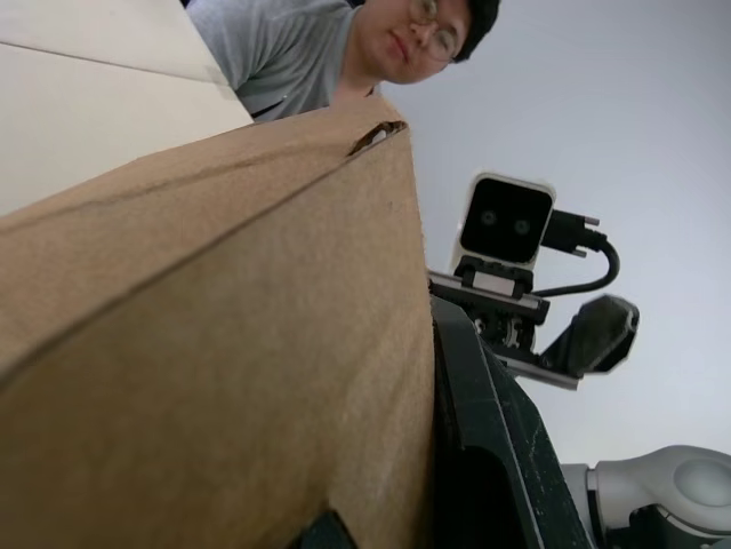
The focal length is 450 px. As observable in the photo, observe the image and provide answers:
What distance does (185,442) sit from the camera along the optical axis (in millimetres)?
44

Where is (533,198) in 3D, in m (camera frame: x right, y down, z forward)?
(0.082, -0.036, 0.220)

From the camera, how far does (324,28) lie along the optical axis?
0.78 m

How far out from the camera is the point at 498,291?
0.22 meters

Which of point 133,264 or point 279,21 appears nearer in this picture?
point 133,264

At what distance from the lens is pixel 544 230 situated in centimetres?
22.0

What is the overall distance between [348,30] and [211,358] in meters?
0.85

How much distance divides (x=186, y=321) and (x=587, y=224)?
0.780 feet

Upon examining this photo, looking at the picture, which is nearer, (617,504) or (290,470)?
(290,470)

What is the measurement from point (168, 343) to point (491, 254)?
0.20 meters

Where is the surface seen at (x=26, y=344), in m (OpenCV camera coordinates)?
(-0.030, 0.006, 0.039)

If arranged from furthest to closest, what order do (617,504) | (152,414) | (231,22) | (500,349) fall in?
(231,22) → (617,504) → (500,349) → (152,414)

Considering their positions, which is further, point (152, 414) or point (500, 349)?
point (500, 349)

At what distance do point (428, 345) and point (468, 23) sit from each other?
2.700 ft

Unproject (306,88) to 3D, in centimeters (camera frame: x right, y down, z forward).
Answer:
(-10.5, -32.6, 79.5)

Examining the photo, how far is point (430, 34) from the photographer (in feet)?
2.48

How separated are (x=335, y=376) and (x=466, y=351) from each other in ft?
0.08

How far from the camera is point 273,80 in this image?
0.78 meters

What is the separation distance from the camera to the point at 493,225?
22.6 centimetres

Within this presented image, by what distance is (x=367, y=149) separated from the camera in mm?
62

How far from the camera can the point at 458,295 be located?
226 millimetres

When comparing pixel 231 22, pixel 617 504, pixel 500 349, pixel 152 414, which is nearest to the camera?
pixel 152 414
